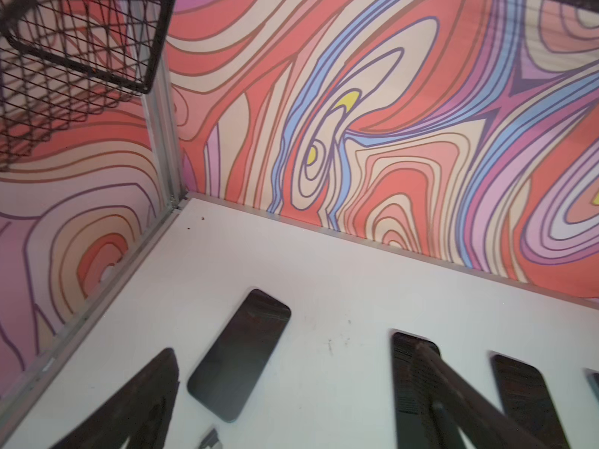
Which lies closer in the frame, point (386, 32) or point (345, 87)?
point (386, 32)

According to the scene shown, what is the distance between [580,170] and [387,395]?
1.451ft

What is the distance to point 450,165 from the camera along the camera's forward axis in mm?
431

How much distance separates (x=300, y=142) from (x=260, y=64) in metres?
0.130

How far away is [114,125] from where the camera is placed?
355 millimetres

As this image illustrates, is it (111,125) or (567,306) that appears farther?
(567,306)

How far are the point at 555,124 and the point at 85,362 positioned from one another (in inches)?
27.24

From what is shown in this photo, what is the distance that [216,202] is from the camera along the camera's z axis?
0.529 metres

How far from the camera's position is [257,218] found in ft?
1.653

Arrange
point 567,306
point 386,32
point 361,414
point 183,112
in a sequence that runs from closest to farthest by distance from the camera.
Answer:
point 361,414 → point 386,32 → point 183,112 → point 567,306

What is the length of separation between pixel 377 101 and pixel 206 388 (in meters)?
0.435

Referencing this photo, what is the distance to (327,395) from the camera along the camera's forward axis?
316 millimetres

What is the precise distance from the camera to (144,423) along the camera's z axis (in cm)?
7.8

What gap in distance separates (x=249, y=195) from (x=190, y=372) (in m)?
0.322

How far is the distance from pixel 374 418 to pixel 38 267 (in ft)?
1.430

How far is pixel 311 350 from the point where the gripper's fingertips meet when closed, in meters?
0.278

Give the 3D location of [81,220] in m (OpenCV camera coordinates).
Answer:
(-0.298, -0.005, 0.334)

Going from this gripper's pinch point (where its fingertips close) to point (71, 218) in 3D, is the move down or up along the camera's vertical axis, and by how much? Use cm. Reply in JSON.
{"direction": "up", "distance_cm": 5.7}

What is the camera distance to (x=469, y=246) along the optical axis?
0.522 meters

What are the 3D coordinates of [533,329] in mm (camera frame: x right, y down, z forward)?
(405, 170, 447)

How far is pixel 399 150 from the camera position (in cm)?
42.9

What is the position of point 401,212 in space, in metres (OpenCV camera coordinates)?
(0.201, -0.023, 0.499)

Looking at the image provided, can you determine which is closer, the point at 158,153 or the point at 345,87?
the point at 345,87

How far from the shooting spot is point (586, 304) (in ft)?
1.698

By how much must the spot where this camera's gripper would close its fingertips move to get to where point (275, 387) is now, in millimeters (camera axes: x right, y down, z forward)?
(-28, 139, 215)

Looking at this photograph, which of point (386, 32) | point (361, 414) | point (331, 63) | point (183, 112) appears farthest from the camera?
point (183, 112)

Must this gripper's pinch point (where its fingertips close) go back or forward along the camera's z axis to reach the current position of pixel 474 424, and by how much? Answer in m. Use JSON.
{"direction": "back", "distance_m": 0.030}
